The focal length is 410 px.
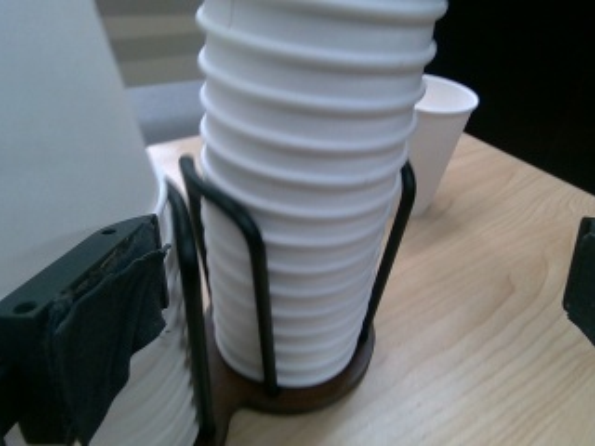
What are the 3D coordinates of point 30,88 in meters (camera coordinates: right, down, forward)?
(-0.056, -0.029, 0.089)

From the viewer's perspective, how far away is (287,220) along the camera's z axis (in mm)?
150

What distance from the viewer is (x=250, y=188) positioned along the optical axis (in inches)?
5.82

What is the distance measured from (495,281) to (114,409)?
0.901 feet

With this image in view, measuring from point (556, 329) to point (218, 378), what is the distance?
22.8 cm

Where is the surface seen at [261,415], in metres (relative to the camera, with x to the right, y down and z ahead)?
(-0.019, 0.103, 0.218)

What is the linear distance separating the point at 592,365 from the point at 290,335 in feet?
0.670

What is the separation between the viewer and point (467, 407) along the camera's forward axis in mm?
222

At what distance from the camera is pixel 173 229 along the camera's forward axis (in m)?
0.137

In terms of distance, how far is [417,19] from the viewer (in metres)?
0.119

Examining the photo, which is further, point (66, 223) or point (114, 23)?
point (114, 23)

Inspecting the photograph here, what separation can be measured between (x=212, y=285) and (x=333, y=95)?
0.119 meters

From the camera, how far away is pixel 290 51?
116 mm

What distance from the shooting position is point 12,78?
0.086 meters

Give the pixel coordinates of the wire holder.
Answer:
[255, 270]

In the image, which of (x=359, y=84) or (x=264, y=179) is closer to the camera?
(x=359, y=84)

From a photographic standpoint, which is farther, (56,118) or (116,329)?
(56,118)

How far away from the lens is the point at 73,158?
9.9 cm
